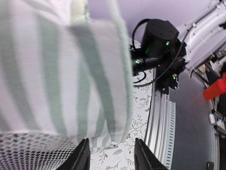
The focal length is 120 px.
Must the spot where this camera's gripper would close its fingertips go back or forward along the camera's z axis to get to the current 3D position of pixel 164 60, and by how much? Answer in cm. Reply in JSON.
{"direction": "forward", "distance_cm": 17.2}

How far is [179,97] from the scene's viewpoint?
496 mm

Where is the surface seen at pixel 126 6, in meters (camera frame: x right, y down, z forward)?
(0.074, -0.390, 0.523)

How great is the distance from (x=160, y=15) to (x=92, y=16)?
0.375 metres

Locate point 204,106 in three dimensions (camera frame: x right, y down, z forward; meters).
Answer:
(0.539, 0.135, 0.555)

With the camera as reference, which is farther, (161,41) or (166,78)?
(166,78)

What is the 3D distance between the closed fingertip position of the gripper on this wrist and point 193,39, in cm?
29.4

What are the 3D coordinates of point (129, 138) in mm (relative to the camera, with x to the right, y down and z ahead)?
(50, 159, 319)

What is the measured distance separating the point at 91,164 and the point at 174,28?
353 mm

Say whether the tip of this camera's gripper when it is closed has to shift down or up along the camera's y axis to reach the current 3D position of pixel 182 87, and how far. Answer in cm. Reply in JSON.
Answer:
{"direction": "up", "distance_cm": 3.2}

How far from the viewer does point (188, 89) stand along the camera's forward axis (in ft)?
1.866

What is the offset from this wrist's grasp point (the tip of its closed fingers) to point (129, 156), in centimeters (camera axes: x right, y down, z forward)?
(4.9, 15.0, 19.7)

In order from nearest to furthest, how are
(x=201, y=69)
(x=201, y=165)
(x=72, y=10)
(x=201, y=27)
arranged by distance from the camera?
(x=72, y=10) < (x=201, y=27) < (x=201, y=165) < (x=201, y=69)

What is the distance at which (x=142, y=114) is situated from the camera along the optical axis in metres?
0.378

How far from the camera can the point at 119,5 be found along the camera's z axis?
1.730 feet

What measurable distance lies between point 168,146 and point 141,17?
59.5cm

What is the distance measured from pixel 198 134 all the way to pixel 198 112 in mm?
127

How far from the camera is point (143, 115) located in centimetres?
37.8

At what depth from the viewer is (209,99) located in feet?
1.960

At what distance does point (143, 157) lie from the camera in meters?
0.070

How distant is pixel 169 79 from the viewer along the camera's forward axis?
20.58 inches

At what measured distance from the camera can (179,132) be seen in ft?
1.286

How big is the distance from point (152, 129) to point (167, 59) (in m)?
0.228

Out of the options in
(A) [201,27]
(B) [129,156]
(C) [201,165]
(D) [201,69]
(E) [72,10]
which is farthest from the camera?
(D) [201,69]

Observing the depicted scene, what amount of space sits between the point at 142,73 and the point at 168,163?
360 millimetres

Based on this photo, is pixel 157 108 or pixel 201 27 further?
pixel 157 108
